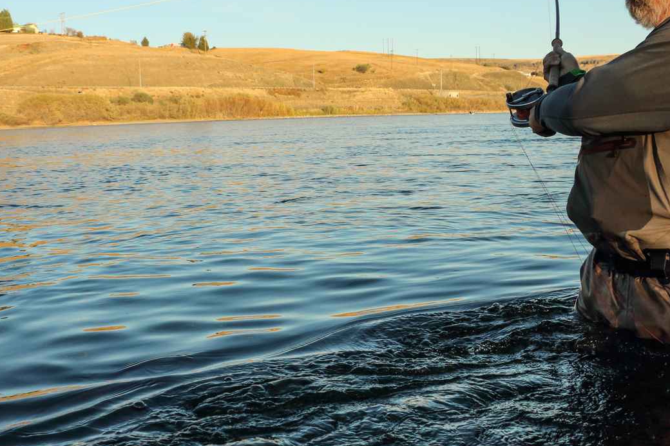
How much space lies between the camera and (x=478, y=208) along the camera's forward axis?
536 inches

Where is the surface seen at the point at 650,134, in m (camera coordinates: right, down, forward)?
(1.46, -0.41, 3.75)

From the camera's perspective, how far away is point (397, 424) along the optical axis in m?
3.80

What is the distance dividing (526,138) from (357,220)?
74.4ft

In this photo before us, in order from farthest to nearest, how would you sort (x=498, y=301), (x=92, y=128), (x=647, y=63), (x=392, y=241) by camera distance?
(x=92, y=128), (x=392, y=241), (x=498, y=301), (x=647, y=63)

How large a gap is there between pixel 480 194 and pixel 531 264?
7213mm

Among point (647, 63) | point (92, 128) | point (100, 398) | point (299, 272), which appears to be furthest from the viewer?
point (92, 128)

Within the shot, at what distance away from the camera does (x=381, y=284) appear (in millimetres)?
7845

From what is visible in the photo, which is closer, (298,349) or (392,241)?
(298,349)

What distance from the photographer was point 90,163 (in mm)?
24396

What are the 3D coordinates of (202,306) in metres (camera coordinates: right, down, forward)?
(-1.15, 0.73, 7.21)

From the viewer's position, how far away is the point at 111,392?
15.9 ft

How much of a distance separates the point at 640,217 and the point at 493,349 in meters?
1.47

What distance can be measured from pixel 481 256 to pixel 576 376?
16.3 feet

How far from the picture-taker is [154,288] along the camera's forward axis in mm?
8084

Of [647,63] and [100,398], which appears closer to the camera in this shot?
[647,63]

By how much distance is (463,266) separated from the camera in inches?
339

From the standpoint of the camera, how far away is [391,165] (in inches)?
865

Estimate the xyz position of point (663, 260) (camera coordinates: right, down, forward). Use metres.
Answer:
(1.57, 0.18, 3.85)

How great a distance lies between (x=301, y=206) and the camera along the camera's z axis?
14.4 metres

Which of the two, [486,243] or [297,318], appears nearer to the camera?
[297,318]

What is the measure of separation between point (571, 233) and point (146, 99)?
61601mm

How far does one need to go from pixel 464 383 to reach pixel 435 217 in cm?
842
